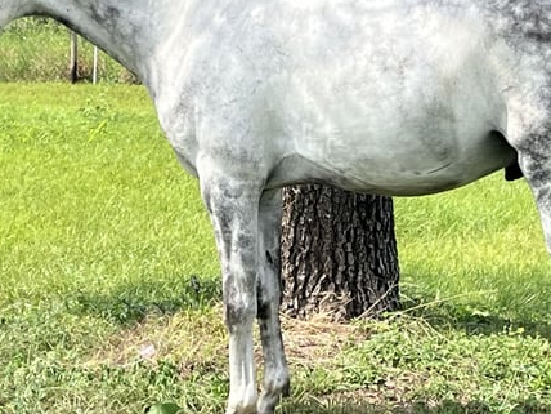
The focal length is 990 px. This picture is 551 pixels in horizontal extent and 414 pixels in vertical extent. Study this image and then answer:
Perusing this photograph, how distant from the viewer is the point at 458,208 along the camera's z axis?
8762 mm

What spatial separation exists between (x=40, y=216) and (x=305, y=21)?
16.5 feet

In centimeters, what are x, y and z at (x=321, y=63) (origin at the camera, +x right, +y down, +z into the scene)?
(17, -53, 368)

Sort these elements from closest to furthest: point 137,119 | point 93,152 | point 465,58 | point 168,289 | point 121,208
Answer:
1. point 465,58
2. point 168,289
3. point 121,208
4. point 93,152
5. point 137,119

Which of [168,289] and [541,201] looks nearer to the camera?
[541,201]

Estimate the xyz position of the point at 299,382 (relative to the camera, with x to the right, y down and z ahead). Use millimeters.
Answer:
(110, 795, 4546)

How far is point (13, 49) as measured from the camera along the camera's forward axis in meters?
21.2

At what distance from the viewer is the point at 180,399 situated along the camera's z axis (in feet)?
14.4

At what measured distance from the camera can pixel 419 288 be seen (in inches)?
233

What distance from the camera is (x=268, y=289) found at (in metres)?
4.13

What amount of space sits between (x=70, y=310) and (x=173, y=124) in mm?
2199

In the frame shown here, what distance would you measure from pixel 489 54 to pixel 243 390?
64.0 inches

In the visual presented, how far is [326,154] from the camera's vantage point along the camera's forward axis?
3733 mm

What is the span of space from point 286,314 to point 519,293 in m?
1.54

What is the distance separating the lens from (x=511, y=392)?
4.35 metres

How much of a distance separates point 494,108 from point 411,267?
3.30 m

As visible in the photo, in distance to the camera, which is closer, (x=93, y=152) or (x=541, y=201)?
(x=541, y=201)

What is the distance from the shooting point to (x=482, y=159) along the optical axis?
3.65m

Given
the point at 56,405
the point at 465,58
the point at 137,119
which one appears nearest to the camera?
the point at 465,58

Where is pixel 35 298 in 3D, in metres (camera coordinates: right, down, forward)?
(-1.42, 0.54, 6.06)

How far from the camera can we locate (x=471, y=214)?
851 cm

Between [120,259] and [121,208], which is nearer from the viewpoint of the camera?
[120,259]

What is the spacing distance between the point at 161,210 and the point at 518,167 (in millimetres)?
5263
